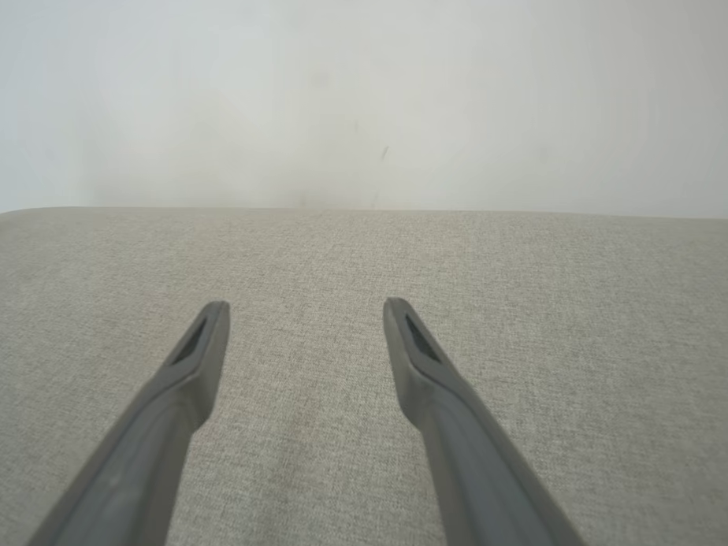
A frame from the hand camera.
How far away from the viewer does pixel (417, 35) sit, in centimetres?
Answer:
~43.0 centimetres.
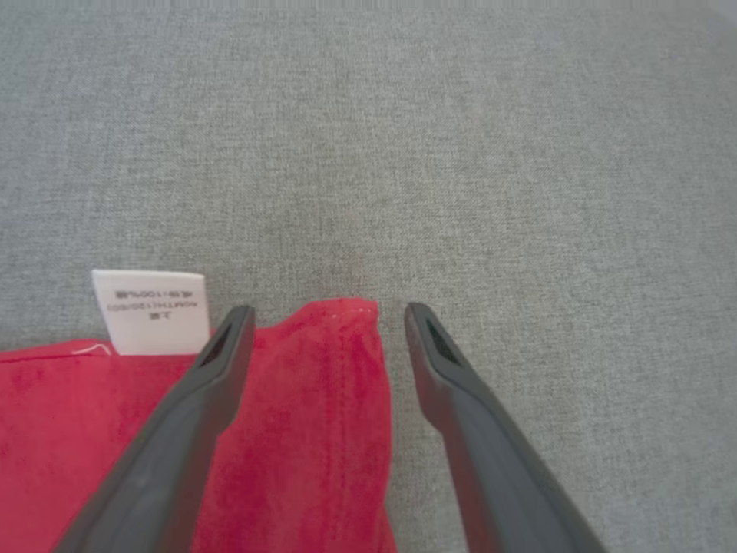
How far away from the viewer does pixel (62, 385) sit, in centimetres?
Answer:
~10.2 centimetres.
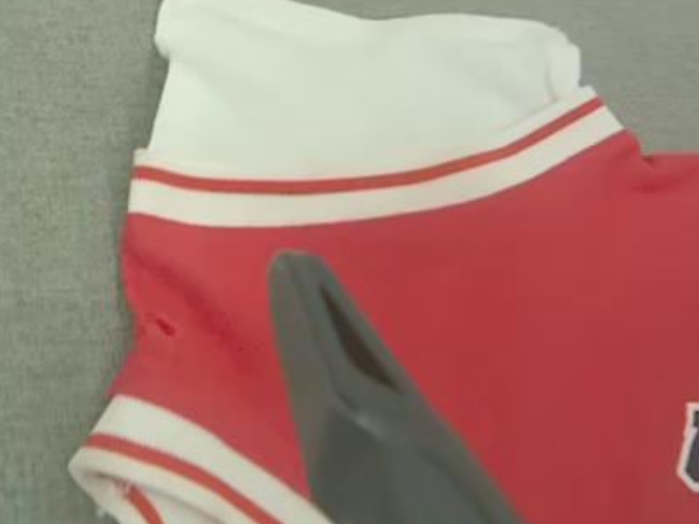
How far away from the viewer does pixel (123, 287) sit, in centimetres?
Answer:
~20.0 centimetres.
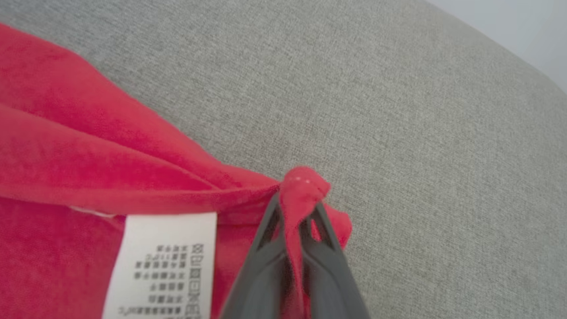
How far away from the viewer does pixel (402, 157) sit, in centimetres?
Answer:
~18.4 centimetres.
